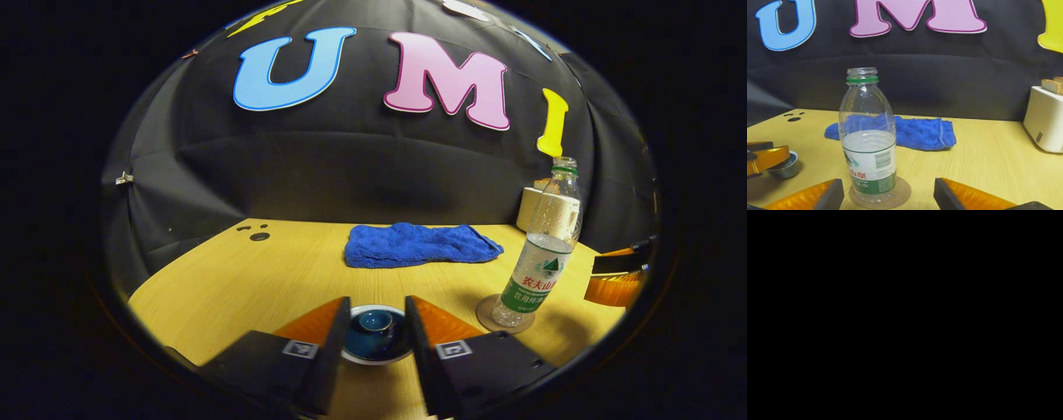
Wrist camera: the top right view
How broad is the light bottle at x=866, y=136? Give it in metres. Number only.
0.064
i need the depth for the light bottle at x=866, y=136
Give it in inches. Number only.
7.1
